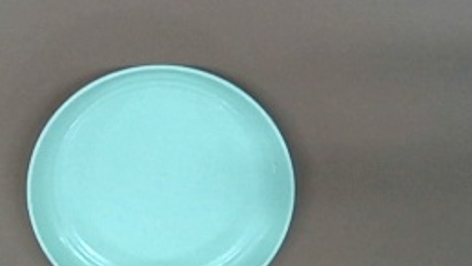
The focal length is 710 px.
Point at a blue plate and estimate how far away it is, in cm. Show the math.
Pixel: (161, 170)
Endpoints: (28, 190), (294, 190)
Size in the image = 294 − 28 = 266 px
Actual size ≈ 19.8 cm
Distance from the camera = focal length × actual size ÷ size in the image = 710 × 19.8 ÷ 266 = 52.8 cm
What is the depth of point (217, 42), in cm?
52.2
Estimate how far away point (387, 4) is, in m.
0.515
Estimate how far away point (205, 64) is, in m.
0.525
